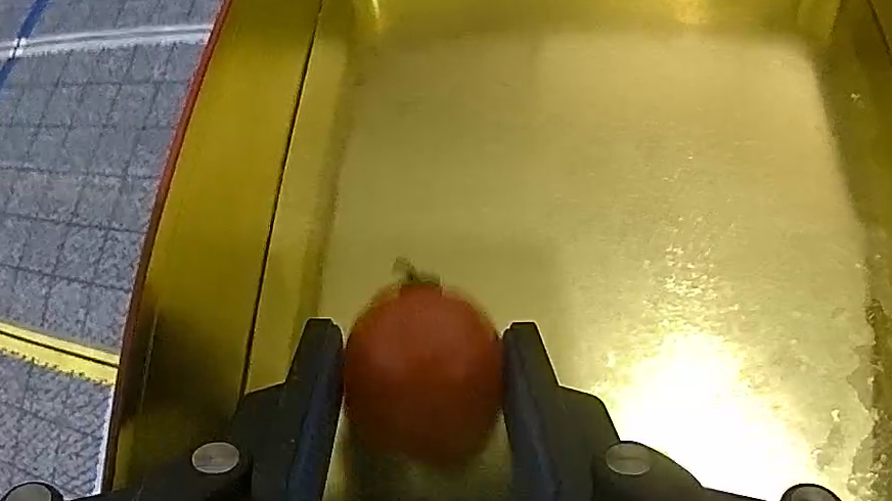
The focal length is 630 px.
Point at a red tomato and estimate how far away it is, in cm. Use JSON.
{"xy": [422, 352], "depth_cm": 10.2}
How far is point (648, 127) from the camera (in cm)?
15.1
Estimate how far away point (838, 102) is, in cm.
14.4
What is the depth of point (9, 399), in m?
0.14
